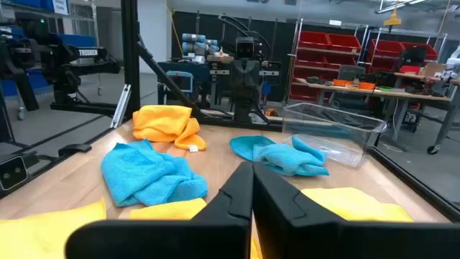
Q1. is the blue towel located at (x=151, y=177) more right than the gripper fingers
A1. no

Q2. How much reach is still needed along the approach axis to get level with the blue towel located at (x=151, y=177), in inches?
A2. 9.6

